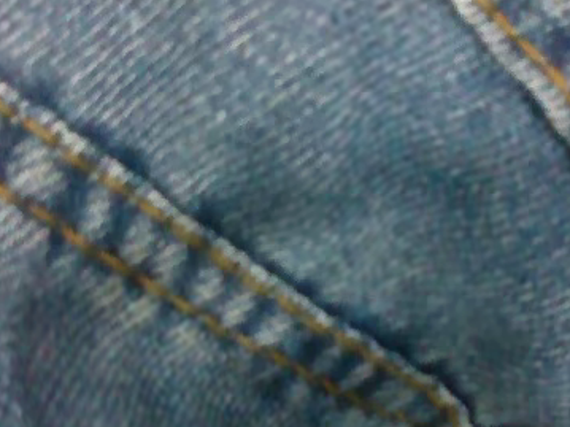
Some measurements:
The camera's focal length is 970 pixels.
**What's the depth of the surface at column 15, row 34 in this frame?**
about 10.1 cm

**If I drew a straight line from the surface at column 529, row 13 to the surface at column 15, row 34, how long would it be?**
about 5.2 cm

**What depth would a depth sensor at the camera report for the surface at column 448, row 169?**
about 10.4 cm

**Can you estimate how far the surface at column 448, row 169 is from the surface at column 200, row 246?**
about 2.8 cm

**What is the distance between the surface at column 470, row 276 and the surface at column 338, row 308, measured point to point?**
about 1.5 cm

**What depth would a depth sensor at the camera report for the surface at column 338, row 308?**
about 10.4 cm

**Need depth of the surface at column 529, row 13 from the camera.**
about 10.3 cm

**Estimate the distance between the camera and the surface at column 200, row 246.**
about 10.3 cm

